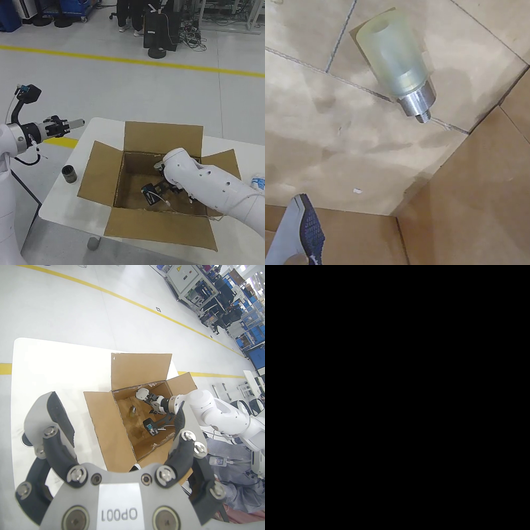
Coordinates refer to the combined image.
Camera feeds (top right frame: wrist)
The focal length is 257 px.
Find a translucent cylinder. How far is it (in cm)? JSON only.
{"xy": [399, 60], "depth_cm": 11.7}
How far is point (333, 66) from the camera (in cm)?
13.2
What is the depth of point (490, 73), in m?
0.16
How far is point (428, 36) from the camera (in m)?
0.13
